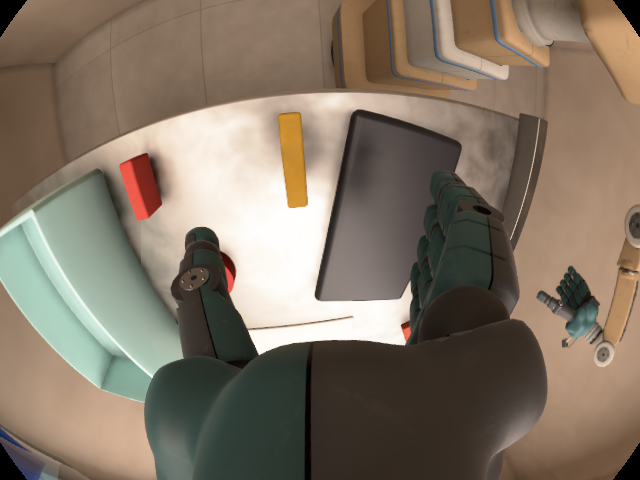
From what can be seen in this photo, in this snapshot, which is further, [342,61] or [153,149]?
[342,61]

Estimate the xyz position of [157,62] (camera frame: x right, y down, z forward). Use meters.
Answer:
(-0.780, -0.852, 0.655)

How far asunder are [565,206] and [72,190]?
92.00 inches

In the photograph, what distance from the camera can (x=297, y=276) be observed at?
13.40 inches

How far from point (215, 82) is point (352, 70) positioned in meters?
0.612

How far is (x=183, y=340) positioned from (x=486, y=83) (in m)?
1.678

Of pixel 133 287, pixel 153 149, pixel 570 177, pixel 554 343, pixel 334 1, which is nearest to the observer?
pixel 153 149

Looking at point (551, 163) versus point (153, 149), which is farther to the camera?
point (551, 163)

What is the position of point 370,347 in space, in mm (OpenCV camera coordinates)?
(9, 19, 36)

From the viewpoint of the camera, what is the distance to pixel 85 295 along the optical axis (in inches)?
6.14

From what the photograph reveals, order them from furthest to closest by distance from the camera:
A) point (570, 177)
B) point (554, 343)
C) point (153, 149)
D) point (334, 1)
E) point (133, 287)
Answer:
point (554, 343)
point (570, 177)
point (334, 1)
point (133, 287)
point (153, 149)

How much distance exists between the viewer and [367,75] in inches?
27.57

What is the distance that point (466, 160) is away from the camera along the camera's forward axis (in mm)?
273

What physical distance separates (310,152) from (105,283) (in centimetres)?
30.8

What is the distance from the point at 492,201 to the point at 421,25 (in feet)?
1.578

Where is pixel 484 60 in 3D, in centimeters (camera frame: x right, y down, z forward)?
(41.3, -45.0, 33.7)

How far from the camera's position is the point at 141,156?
0.613ft

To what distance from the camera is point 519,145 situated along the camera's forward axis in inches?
10.04

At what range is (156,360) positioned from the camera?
0.264 meters

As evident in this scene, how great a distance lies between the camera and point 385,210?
275mm

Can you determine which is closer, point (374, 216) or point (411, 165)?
point (411, 165)

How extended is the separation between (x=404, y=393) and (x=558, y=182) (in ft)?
7.069

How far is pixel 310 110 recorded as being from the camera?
0.220 metres
